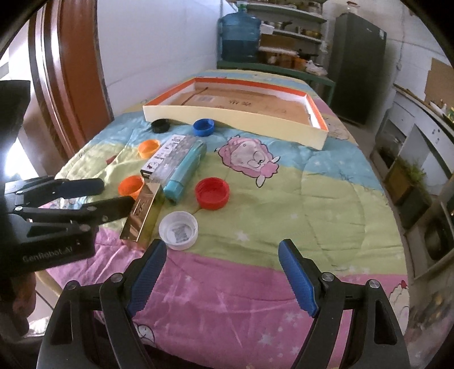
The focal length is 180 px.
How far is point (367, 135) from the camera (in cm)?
153.0
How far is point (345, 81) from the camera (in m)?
1.343
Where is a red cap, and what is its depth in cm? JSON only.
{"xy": [212, 191], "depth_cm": 16.5}
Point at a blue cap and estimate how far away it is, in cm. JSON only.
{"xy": [204, 127], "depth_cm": 25.0}
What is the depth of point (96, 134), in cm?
28.2
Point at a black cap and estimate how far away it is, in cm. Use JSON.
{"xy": [159, 126], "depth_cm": 24.6}
